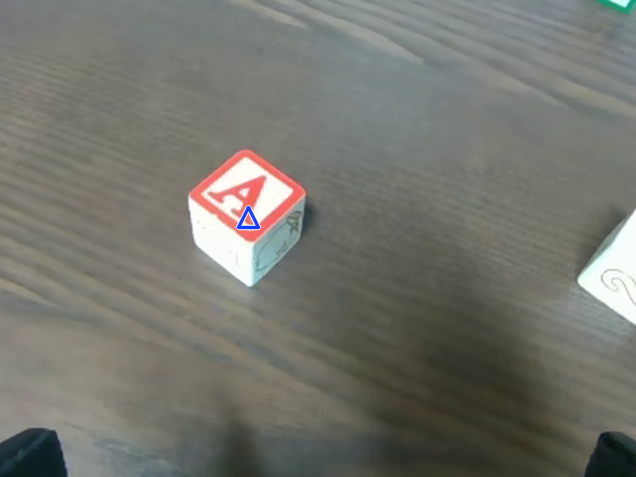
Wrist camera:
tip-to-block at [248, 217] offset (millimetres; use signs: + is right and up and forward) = -23, 1, 107
